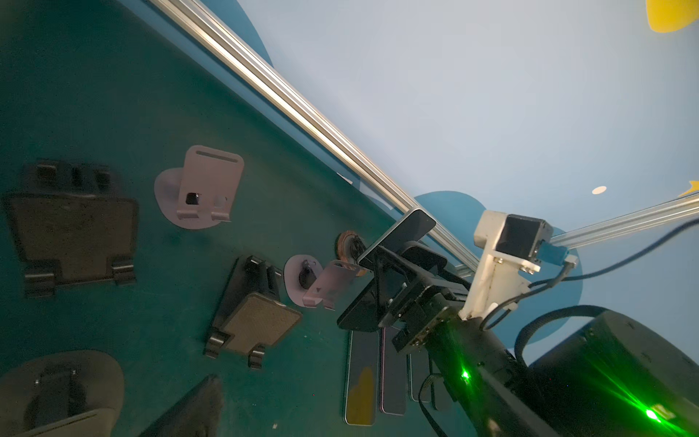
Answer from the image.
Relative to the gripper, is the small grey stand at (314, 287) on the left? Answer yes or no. yes
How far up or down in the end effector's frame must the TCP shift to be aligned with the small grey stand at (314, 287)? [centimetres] down by 12.5 cm
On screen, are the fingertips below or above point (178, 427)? above
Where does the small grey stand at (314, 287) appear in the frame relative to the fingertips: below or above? above
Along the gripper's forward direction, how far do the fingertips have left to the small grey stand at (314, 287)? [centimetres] 22.5 cm
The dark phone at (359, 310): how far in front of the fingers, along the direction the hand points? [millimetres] 151 mm
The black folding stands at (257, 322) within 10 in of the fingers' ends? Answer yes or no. yes
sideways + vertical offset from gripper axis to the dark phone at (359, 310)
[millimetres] right by 20 mm and down by 101 mm
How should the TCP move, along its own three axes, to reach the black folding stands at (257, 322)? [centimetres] left by 9.1 cm, down by 10.5 cm and forward by 14.1 cm
